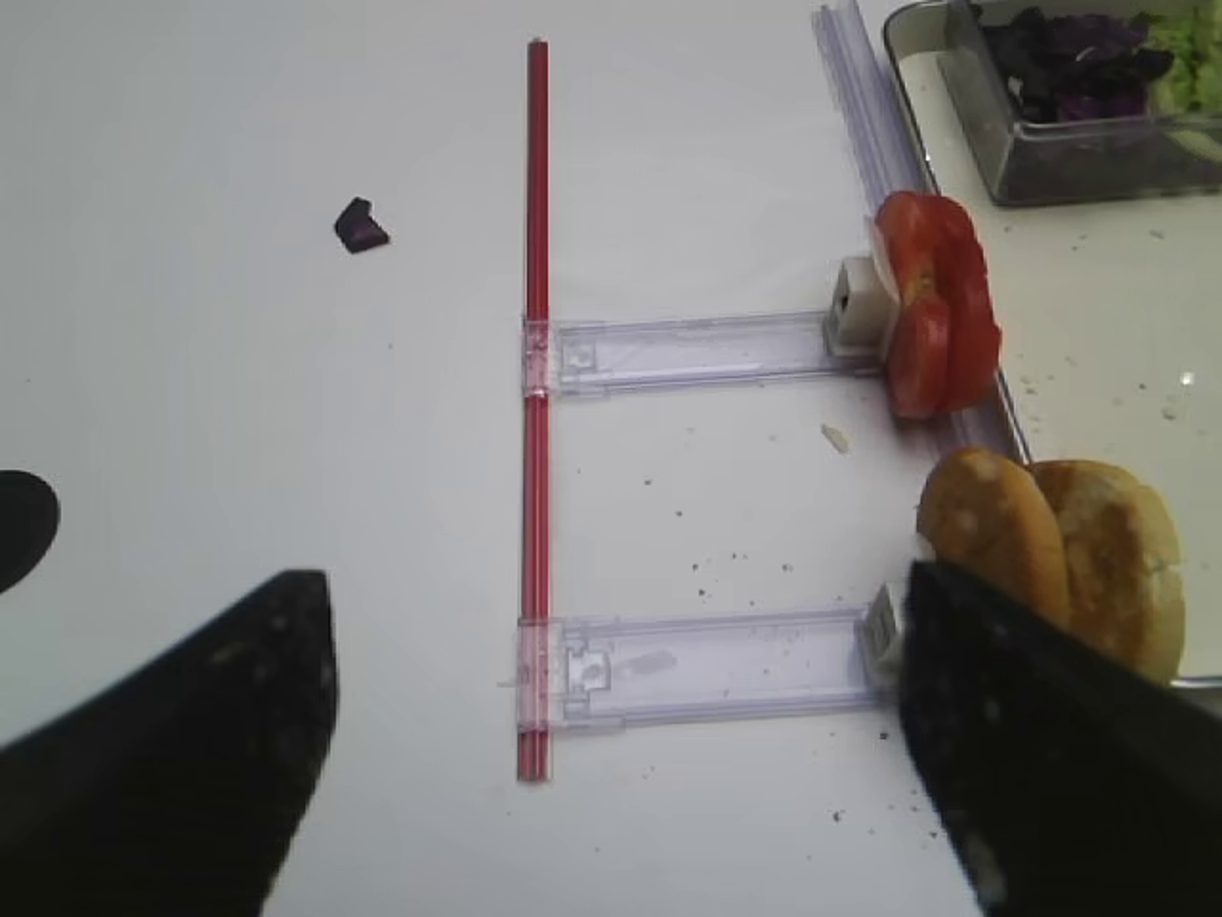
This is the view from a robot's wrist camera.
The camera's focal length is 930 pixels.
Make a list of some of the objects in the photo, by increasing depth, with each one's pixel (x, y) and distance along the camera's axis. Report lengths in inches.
- bread bun: [1121, 547]; 10.4 in
- bread bun: [980, 511]; 10.7 in
- clear plastic bracket: [575, 675]; 13.0 in
- red tomato slice: [917, 365]; 13.5 in
- red rod: [535, 554]; 14.1 in
- black round object: [29, 509]; 15.0 in
- clear plastic bracket: [562, 360]; 16.1 in
- clear plastic container: [1022, 163]; 16.6 in
- clear plastic bracket: [886, 161]; 18.3 in
- metal tray: [913, 29]; 19.5 in

